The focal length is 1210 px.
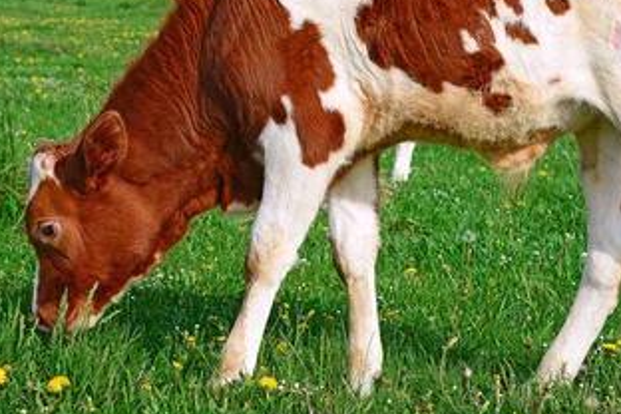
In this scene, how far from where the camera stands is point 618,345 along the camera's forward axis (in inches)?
229

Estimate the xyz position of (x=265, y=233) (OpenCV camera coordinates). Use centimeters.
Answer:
(-18, 11, 492)

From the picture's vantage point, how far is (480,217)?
873cm

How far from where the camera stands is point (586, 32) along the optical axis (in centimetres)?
477

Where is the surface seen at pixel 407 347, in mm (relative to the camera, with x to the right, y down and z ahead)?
(459, 666, 5795)

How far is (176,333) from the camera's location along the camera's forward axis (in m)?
5.71

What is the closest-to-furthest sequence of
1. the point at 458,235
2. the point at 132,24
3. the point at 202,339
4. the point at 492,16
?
the point at 492,16, the point at 202,339, the point at 458,235, the point at 132,24

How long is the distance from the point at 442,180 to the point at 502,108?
548 centimetres

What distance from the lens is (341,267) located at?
552 centimetres

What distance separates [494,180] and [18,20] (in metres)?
18.6

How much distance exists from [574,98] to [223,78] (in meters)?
1.42

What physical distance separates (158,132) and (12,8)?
26892mm

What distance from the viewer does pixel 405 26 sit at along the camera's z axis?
478 cm

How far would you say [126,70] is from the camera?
544cm

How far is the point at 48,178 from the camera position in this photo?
5.36 metres

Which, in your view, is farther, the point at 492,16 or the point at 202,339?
the point at 202,339

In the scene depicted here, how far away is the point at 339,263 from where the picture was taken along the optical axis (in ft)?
18.1

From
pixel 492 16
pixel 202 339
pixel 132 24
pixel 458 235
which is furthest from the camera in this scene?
pixel 132 24

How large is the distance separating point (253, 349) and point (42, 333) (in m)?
1.14

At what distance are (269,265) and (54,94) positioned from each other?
33.2 ft

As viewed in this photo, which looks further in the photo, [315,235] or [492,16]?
[315,235]

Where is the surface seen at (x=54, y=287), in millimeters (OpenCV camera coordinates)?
(-1148, 361, 5446)
